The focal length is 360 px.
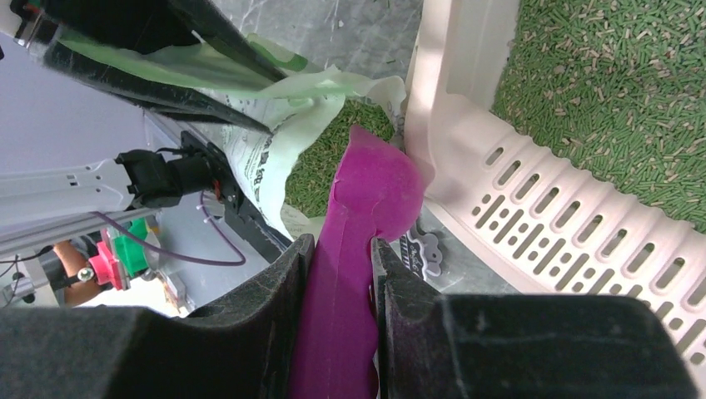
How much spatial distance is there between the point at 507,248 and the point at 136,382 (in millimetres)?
202

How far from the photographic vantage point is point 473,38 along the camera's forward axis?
9.09 inches

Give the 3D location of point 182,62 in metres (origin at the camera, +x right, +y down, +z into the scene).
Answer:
(-0.108, -0.083, 0.219)

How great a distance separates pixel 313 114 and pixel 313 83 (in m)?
0.02

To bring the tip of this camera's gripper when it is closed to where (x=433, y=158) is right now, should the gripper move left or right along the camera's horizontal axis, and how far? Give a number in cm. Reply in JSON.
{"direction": "right", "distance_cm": 4.9}

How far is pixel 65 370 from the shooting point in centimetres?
3.0

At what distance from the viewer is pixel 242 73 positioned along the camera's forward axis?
8.89 inches

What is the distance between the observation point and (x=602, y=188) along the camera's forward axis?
0.591ft

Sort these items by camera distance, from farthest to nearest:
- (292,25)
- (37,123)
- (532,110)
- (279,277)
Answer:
(37,123)
(292,25)
(532,110)
(279,277)

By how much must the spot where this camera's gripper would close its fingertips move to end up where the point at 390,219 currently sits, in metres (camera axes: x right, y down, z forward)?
(0.020, -0.008, 0.018)

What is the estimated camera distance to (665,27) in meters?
0.20

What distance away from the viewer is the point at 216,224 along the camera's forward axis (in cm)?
68.8

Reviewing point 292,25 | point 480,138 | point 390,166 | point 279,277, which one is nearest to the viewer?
point 279,277

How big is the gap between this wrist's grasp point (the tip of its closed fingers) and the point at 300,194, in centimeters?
7.5

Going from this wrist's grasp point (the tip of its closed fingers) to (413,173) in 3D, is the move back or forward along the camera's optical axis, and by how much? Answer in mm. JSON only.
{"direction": "forward", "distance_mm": 41}

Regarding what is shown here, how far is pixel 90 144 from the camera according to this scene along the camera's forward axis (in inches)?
29.20

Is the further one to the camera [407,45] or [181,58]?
[407,45]

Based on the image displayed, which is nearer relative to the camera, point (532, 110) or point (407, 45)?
point (532, 110)

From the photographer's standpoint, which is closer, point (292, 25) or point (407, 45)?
point (407, 45)

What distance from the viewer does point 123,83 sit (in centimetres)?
18.9

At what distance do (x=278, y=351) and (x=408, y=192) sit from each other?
4.62 inches

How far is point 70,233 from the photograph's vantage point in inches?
29.70

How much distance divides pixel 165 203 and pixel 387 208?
1.648ft

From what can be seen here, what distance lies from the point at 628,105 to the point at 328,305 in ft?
0.74

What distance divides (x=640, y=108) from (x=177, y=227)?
34.43 inches

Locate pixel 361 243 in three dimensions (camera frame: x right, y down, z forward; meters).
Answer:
(0.001, 0.017, 0.135)

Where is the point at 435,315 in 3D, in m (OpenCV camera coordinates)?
(0.008, 0.012, 0.038)
